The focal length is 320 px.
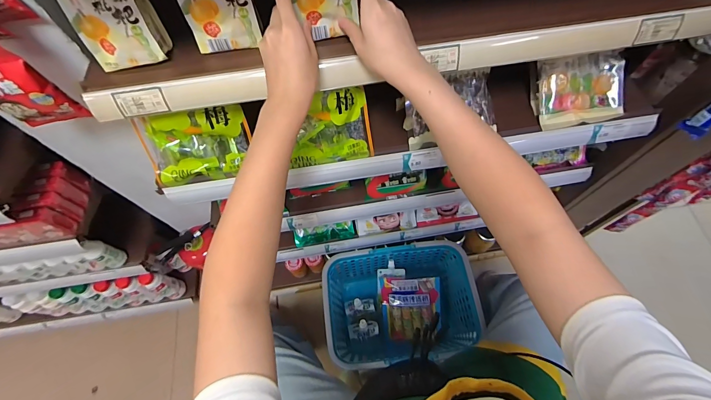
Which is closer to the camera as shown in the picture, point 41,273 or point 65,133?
point 65,133

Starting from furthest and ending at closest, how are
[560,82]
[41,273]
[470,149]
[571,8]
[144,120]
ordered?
1. [41,273]
2. [571,8]
3. [560,82]
4. [144,120]
5. [470,149]

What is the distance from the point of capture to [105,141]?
679 mm

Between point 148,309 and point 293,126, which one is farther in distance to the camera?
point 148,309

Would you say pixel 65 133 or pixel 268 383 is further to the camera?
pixel 65 133

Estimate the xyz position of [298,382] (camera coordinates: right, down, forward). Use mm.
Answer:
(-114, 361, 642)

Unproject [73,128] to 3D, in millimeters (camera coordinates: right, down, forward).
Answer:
(-536, -135, 615)

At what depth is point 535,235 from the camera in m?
0.333

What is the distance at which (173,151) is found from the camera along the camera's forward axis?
1.689 feet

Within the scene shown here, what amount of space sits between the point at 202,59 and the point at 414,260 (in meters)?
0.743

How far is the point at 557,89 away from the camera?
568mm

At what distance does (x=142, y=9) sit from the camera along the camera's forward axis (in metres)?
0.391

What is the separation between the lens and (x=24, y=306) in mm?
972

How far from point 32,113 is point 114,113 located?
0.462 feet

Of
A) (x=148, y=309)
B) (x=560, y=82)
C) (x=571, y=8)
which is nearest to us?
(x=560, y=82)

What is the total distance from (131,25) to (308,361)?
2.189ft

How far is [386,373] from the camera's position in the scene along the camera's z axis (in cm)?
57.9

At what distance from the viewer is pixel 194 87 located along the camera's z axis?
432 millimetres

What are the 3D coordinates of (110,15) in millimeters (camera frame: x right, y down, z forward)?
(-285, -214, 376)

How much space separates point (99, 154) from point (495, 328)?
3.236ft

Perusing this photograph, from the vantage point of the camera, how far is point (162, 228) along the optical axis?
3.175ft

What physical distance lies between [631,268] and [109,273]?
1.966 m

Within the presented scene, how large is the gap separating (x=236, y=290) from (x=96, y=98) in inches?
12.63
